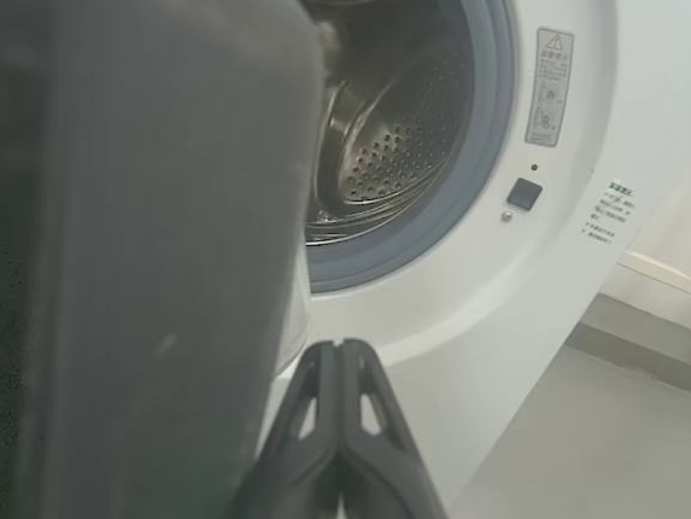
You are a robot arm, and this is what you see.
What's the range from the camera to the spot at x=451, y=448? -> 0.563 m from the camera.
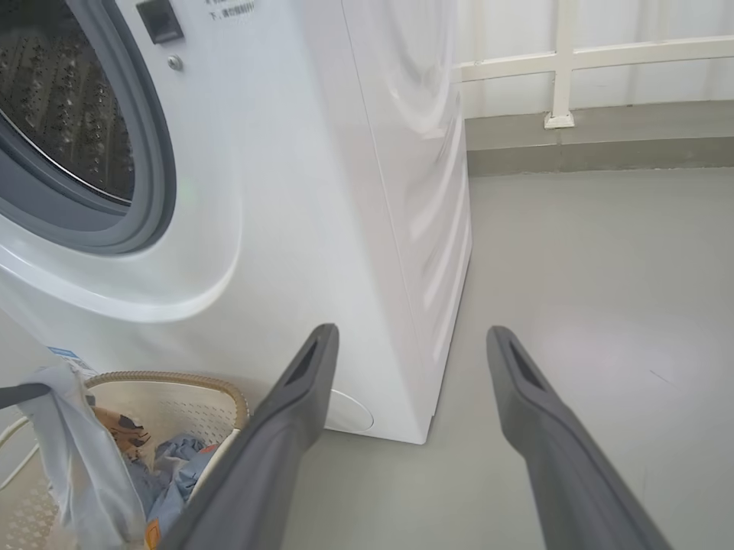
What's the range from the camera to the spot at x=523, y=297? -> 0.597 m from the camera.
